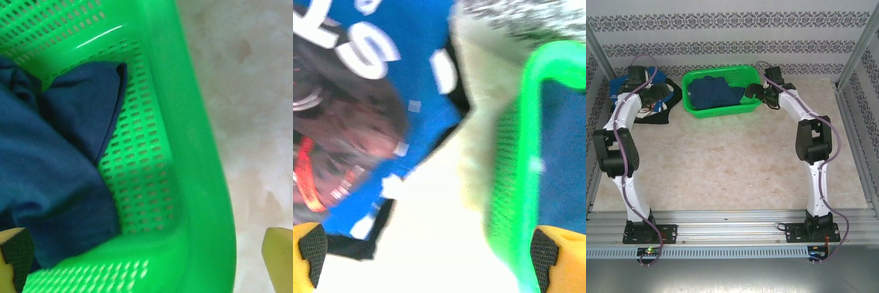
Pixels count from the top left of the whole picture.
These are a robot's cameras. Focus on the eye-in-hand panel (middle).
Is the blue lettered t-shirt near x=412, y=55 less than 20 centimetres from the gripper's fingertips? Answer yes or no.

Yes

